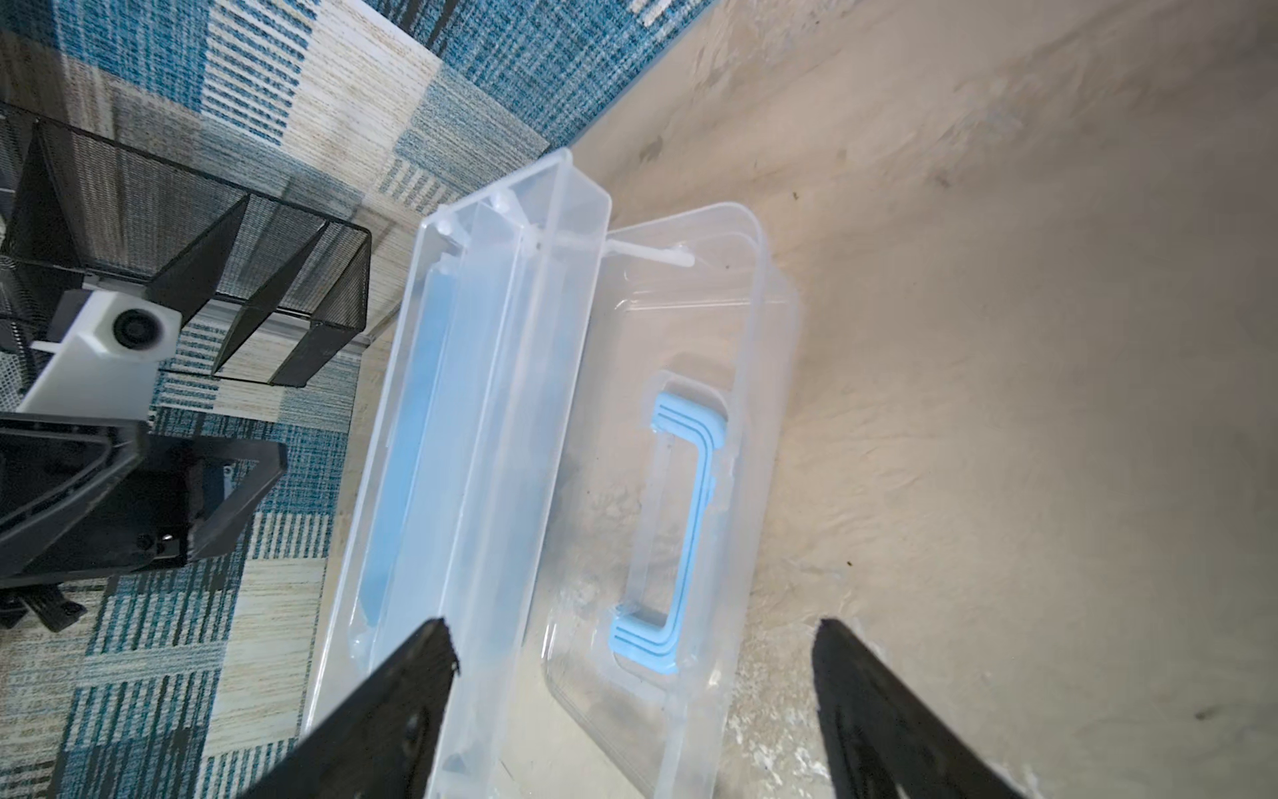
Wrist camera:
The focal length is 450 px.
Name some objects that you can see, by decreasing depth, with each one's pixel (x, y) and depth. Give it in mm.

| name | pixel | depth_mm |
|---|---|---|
| blue woven rug | [377, 115] | 431 |
| clear plastic box | [628, 666] | 246 |

